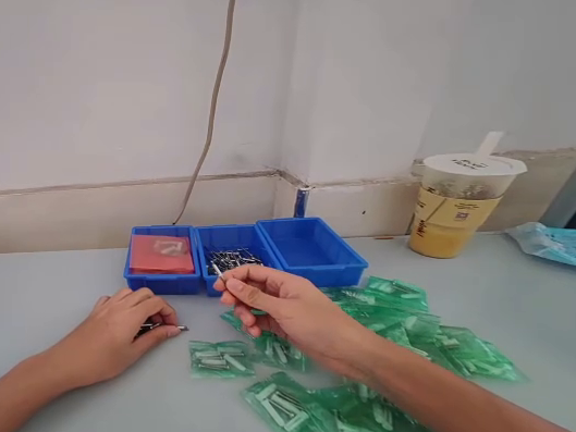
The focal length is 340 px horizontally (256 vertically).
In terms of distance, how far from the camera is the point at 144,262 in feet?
1.399

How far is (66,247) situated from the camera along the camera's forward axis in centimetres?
57.9

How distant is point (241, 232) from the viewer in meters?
0.573

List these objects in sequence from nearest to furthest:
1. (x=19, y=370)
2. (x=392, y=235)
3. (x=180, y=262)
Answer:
(x=19, y=370) → (x=180, y=262) → (x=392, y=235)

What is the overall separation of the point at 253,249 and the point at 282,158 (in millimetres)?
208

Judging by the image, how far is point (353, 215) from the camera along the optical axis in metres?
0.629

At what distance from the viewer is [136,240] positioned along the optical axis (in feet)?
1.573

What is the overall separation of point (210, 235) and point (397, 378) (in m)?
0.317

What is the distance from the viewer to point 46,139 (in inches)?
18.96

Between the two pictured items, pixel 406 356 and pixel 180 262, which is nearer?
pixel 406 356

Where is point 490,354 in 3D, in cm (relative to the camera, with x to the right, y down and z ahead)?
(16.8, 17.0, 43.9)

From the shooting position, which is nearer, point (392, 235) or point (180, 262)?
point (180, 262)

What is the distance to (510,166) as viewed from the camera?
54.4cm

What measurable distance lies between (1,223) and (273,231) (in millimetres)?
499

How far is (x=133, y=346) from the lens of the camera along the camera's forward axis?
330mm

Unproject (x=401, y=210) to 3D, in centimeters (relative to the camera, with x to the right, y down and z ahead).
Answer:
(15.5, -1.3, 64.7)

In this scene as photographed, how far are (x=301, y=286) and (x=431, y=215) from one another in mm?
282

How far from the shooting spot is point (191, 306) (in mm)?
443

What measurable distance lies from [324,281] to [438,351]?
132 millimetres

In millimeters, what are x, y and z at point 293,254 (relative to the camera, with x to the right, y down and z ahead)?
(4, 77, 580)

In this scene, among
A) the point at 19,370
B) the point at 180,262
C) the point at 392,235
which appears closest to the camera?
the point at 19,370

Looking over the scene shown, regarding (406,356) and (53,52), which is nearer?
(406,356)

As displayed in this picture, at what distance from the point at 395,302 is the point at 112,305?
1.068ft
